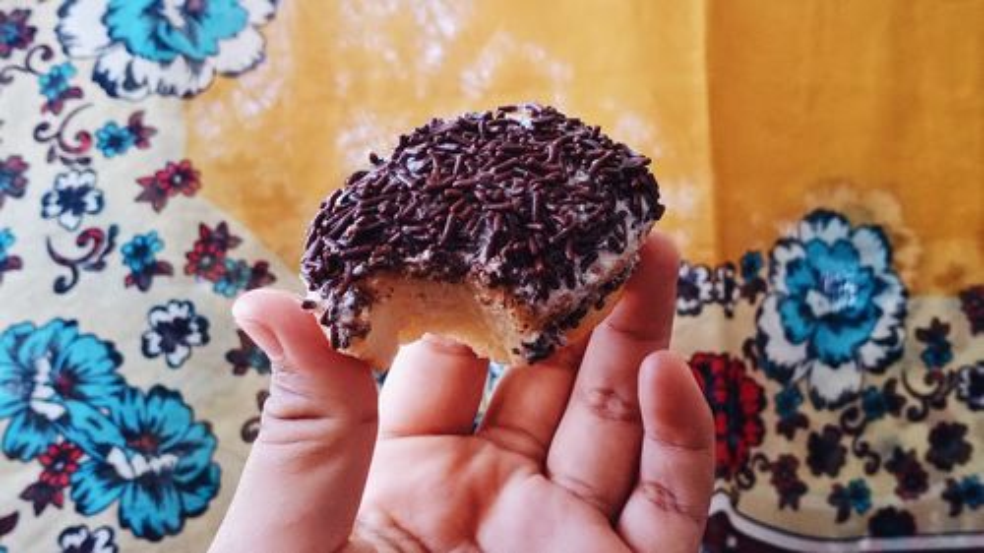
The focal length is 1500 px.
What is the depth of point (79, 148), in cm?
48.2
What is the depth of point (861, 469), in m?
0.443
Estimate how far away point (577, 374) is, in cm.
39.6
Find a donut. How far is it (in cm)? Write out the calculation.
Pixel: (479, 239)
Edge pixels: (306, 286), (656, 187)
Span in the image = √((656 - 306)² + (286 - 187)²) = 364 px
True span ≈ 8.0 cm
Distance from the camera = focal length × true span / span in the image = 1500 × 8.0 / 364 = 33.0 cm
